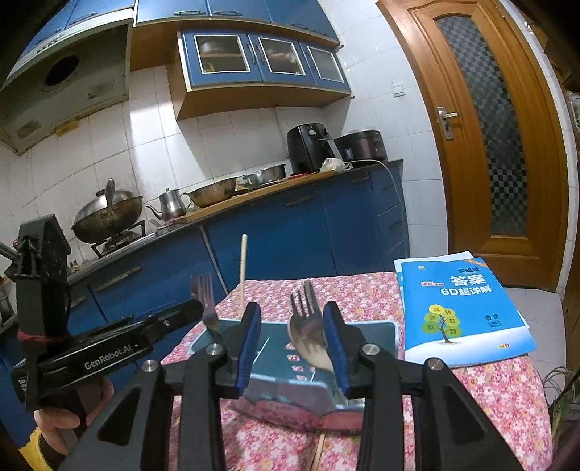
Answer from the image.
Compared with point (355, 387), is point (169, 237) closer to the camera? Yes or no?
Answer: No.
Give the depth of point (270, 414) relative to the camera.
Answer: Close to 17.7 centimetres.
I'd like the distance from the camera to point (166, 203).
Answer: The depth is 87.7 centimetres.
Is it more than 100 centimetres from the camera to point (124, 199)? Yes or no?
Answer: No.
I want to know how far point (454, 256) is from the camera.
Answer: Maybe 39.9 centimetres.
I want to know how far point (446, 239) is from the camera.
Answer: I'd say 118.9 centimetres.
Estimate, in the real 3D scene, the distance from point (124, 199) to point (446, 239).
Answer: About 168.1 centimetres apart.
